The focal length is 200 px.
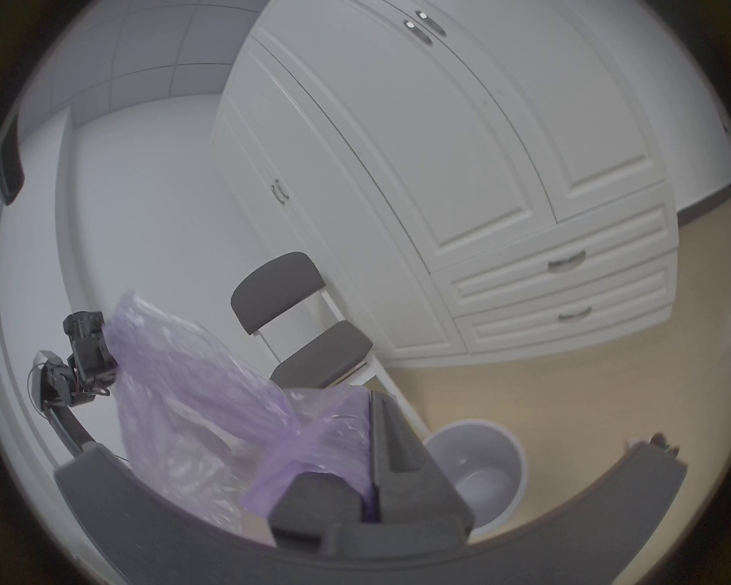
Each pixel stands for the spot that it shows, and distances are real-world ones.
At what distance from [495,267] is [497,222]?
0.129 meters

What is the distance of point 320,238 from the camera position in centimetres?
81.1

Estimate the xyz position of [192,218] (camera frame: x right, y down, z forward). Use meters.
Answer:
(-0.999, -0.432, 0.861)

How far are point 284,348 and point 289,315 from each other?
0.207m

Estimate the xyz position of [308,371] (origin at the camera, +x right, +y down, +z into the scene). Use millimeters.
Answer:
(-158, 217, 520)

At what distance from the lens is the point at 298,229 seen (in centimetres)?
85.0

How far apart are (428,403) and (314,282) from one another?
0.672 meters

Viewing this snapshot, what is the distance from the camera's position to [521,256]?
44.3cm

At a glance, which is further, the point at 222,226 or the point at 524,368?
the point at 222,226

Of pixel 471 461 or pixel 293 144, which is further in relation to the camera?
pixel 293 144

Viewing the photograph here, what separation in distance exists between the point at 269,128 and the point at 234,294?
0.713 meters

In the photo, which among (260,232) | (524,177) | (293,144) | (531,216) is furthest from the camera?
(260,232)

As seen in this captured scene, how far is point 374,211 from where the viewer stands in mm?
618

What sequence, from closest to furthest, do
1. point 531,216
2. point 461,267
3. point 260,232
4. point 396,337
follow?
point 531,216
point 461,267
point 396,337
point 260,232

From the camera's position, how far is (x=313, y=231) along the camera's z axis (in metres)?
0.811

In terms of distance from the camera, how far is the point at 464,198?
18.03 inches

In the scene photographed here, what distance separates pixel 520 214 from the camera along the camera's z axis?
1.313 feet

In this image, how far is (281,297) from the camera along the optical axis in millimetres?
753

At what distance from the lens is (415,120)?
1.323ft

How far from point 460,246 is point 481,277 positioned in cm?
11.5

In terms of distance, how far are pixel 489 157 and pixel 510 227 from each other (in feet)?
0.604

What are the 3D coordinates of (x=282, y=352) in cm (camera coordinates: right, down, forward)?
(-51.9, 36.9, 115.5)

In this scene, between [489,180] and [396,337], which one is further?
[396,337]
